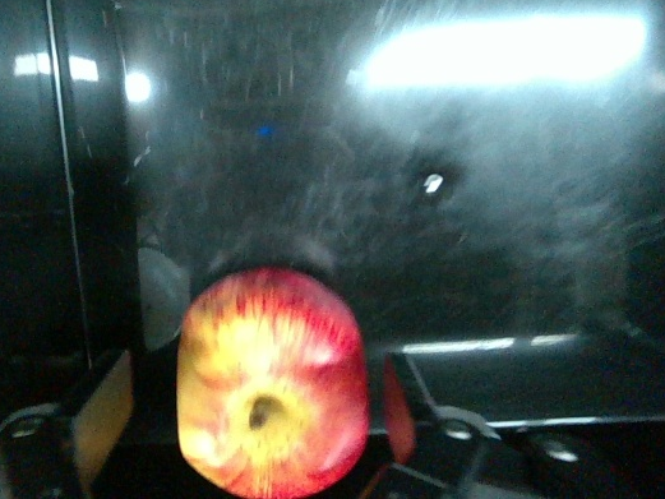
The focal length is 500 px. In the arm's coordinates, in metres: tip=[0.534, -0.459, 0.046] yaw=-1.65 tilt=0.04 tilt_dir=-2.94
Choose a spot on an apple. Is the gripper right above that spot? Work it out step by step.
Apple: pixel (271, 392)
Spot straight below the gripper: (256, 385)
Error right in the picture ≈ 0.005 m
Error up in the picture ≈ 0.006 m
Picture right, in the arm's axes = (cos(yaw), sin(yaw)) = (cos(-1.65), sin(-1.65)) = (-0.079, -0.997)
Picture up, in the arm's axes = (-sin(yaw), cos(yaw)) = (0.997, -0.079)
Move = error right * picture right + error up * picture up = 0.005 * (-0.079, -0.997) + 0.006 * (0.997, -0.079) = (0.006, -0.005) m
New position = tip + move = (0.534, -0.459) + (0.006, -0.005) = (0.540, -0.464) m
Length of the move = sqrt(0.006^2 + (-0.005)^2) = 0.008 m
Lined up (within 0.02 m)? 0.008 < 0.02, so yes
